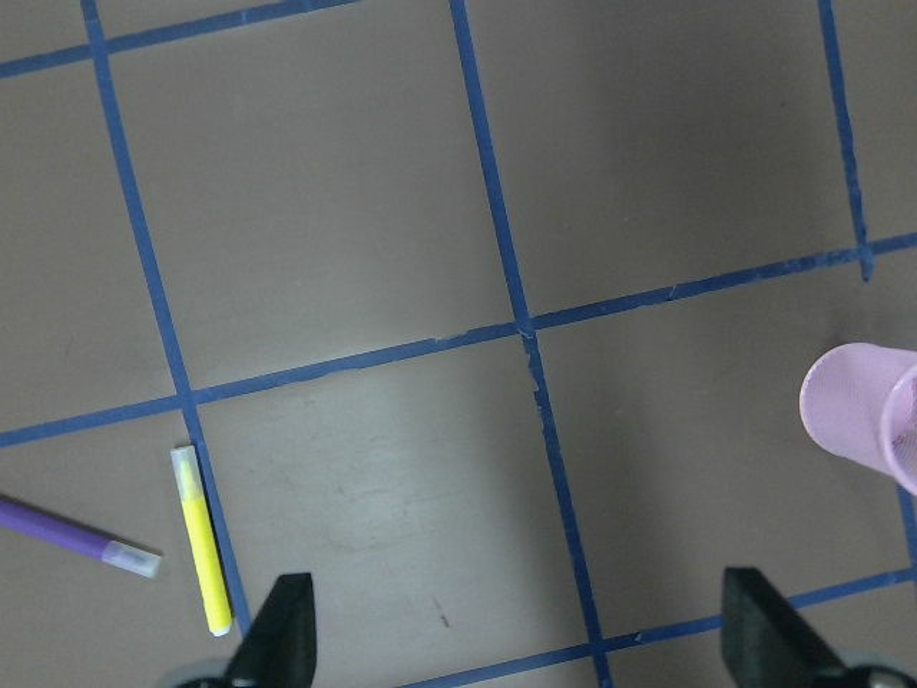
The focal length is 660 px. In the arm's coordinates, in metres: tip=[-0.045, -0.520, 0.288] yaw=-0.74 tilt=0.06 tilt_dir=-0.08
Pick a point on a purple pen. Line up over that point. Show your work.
Purple pen: pixel (17, 516)
Where the gripper would land: (460, 401)
Error right in the image ≈ -0.293 m
Error up in the image ≈ -0.070 m
Image right, in the arm's axes = (cos(yaw), sin(yaw)) = (cos(-0.74), sin(-0.74)) = (0.738, -0.674)
Image up, in the arm's axes = (-sin(yaw), cos(yaw)) = (0.674, 0.738)
Move = error right × image right + error up × image up = -0.293 × (0.738, -0.674) + (-0.070) × (0.674, 0.738) = (-0.263, 0.146) m
New position = tip + move = (-0.045, -0.520) + (-0.263, 0.146) = (-0.308, -0.374) m
Distance to move = √((-0.263)² + 0.146²) = 0.301 m
Lined up to begin with (within 0.02 m)? 0.301 ≥ 0.02, so no
